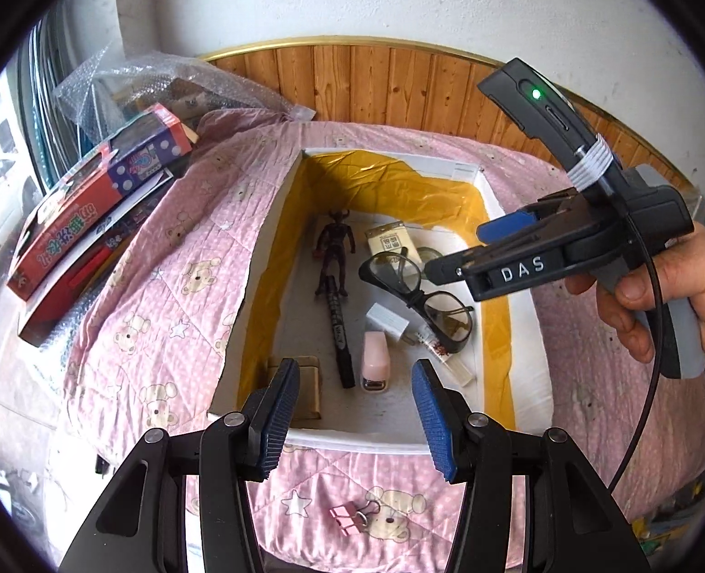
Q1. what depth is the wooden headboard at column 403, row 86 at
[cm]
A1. 53.1 cm

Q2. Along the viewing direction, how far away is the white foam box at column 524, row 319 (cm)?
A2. 19.6 cm

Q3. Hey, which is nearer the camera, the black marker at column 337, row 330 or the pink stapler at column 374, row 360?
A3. the pink stapler

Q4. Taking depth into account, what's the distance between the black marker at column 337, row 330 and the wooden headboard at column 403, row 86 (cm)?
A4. 58.2 cm

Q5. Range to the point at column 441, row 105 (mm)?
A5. 547 mm

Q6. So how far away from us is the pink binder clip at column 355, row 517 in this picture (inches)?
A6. 7.4 in

